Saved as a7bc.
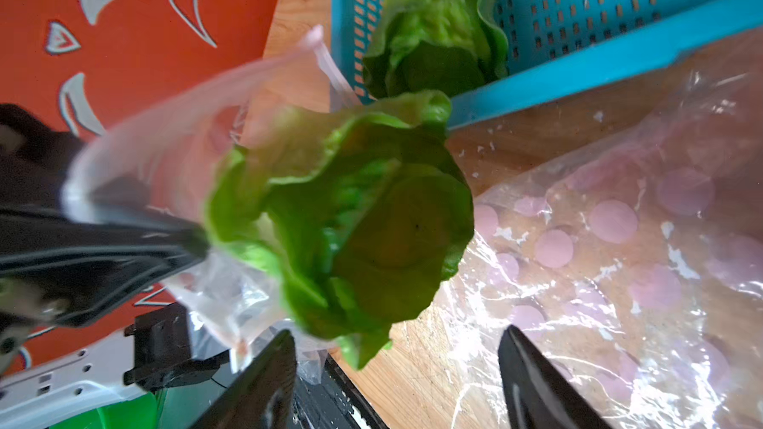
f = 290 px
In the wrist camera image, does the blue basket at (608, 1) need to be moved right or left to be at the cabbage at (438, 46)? left
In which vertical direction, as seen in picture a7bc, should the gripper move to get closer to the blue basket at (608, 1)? up
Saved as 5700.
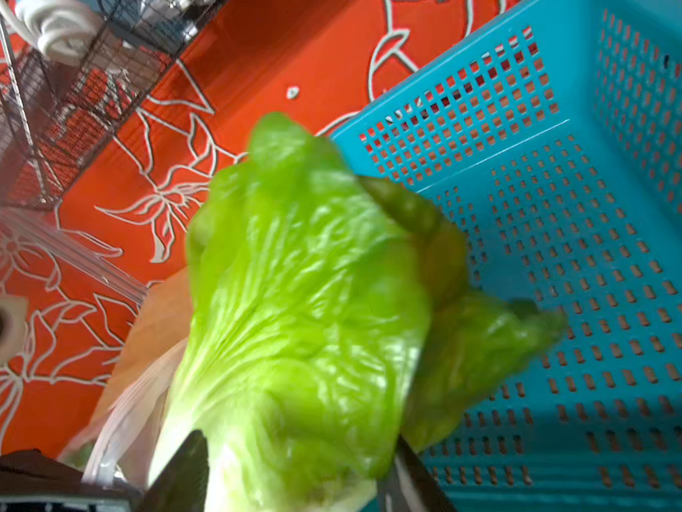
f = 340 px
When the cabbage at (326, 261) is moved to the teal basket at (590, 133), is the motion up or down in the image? up
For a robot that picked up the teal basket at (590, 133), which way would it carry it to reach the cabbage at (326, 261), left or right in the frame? left
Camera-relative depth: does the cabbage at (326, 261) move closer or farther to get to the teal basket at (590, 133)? farther
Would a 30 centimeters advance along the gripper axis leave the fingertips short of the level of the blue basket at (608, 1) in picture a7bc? no
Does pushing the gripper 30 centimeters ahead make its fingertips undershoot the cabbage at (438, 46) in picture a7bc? no
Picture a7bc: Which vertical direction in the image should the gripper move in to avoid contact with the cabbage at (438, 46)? down
